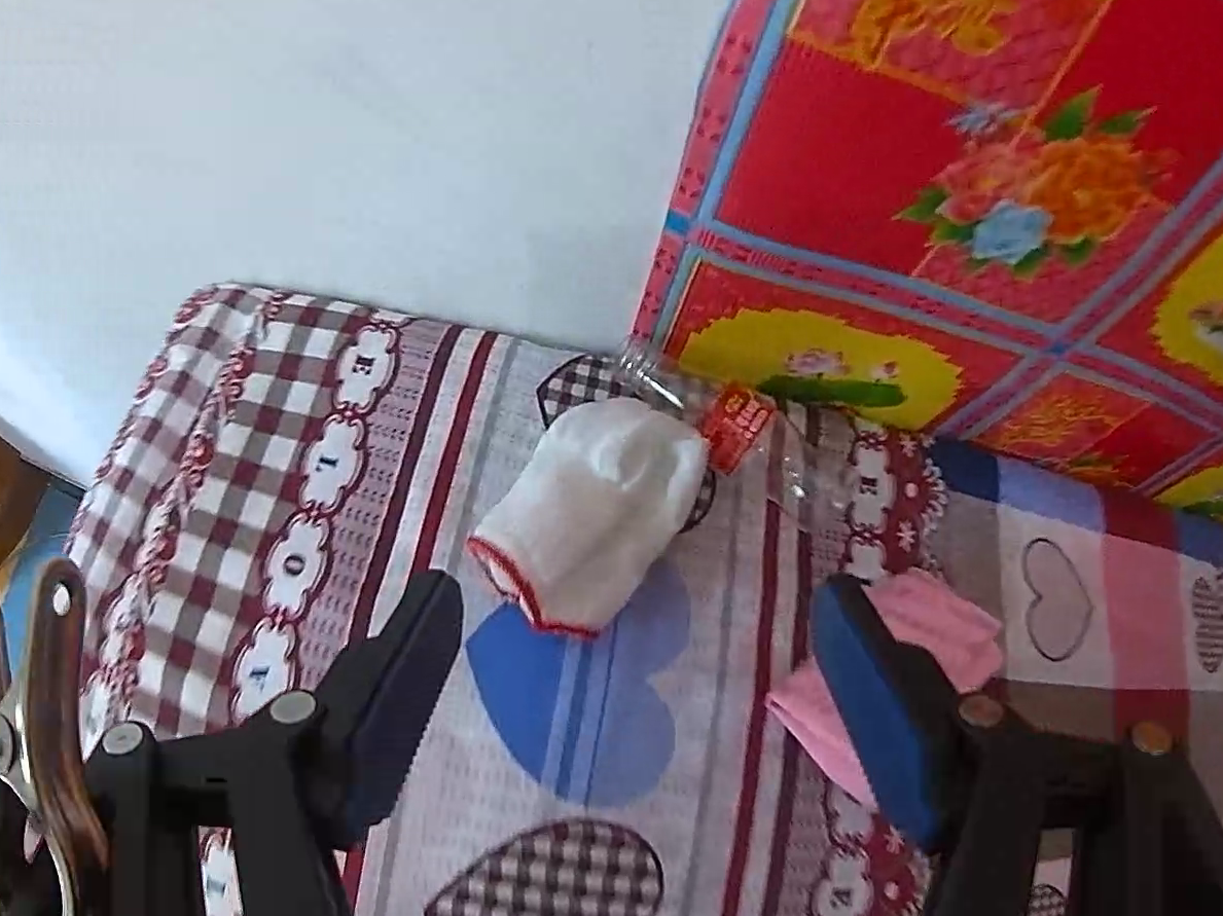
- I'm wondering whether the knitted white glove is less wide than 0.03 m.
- No.
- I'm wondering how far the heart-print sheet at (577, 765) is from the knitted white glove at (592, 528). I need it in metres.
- 0.071 m.
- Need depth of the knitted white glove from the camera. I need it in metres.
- 0.181 m.
